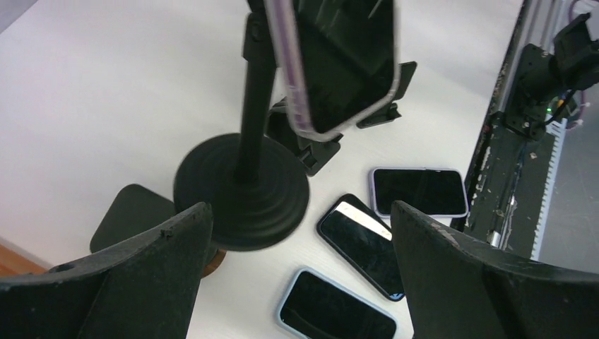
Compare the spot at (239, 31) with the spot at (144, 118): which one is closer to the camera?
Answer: spot at (144, 118)
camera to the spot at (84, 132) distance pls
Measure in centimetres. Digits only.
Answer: 40.8
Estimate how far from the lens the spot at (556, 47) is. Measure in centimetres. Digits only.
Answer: 47.2
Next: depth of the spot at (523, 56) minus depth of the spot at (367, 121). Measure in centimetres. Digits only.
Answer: 9.5
